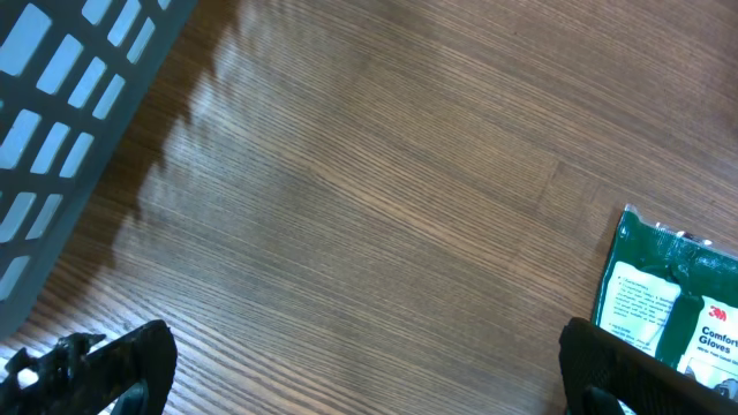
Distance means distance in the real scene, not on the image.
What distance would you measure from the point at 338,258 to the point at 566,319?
177 millimetres

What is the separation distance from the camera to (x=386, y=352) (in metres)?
0.262

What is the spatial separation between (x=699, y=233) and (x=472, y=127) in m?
0.203

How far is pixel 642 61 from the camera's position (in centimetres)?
30.0

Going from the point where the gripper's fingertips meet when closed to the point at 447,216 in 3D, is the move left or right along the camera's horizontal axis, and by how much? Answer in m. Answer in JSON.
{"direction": "right", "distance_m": 0.058}

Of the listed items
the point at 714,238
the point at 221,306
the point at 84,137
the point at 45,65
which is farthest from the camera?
the point at 714,238

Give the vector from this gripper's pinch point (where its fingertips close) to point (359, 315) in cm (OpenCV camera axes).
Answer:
(-0.7, 4.1, 16.7)

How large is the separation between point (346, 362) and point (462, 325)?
0.285 feet

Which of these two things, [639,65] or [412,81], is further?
[639,65]

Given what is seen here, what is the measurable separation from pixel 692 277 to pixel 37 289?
18.22 inches

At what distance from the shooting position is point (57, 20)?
0.147 metres

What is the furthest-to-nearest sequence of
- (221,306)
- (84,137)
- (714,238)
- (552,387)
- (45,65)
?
(714,238)
(552,387)
(221,306)
(84,137)
(45,65)

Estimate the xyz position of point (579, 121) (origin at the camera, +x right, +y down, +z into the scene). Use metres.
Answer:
(0.163, -0.068, 0.290)

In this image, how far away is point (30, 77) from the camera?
0.147m

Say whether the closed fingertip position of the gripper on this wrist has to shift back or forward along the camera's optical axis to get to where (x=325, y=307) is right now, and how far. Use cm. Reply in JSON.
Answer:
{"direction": "forward", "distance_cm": 16.5}

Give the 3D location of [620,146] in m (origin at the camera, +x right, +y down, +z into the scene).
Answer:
(0.198, -0.049, 0.293)

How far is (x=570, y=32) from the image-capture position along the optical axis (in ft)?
0.968

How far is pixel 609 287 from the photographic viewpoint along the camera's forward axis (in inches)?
10.97

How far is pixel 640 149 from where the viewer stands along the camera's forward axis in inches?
11.59

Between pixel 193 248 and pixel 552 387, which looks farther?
pixel 552 387

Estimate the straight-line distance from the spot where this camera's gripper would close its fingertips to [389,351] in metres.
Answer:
0.181

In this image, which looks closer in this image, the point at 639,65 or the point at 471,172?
the point at 471,172

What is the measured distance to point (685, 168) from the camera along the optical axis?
29.8 cm

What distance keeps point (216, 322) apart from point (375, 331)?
108mm

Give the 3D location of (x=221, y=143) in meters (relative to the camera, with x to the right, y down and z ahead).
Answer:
(-0.103, -0.045, 0.259)

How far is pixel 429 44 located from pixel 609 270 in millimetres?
219

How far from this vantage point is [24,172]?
0.167 m
